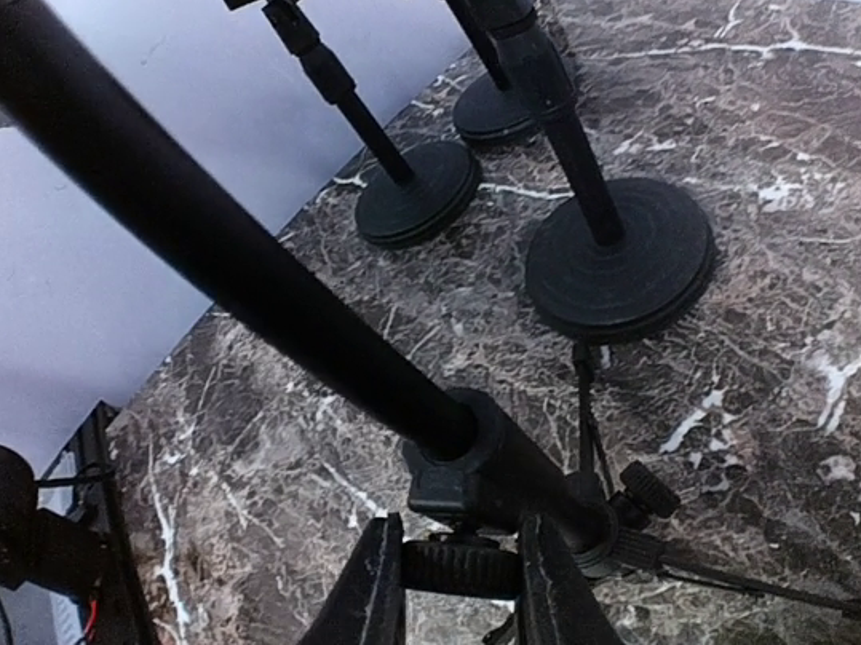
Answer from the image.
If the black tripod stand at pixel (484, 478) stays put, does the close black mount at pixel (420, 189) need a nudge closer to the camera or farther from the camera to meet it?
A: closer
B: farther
A
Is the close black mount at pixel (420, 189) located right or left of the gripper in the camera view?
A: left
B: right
A
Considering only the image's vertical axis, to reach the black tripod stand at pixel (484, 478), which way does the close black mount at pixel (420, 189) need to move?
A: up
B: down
B
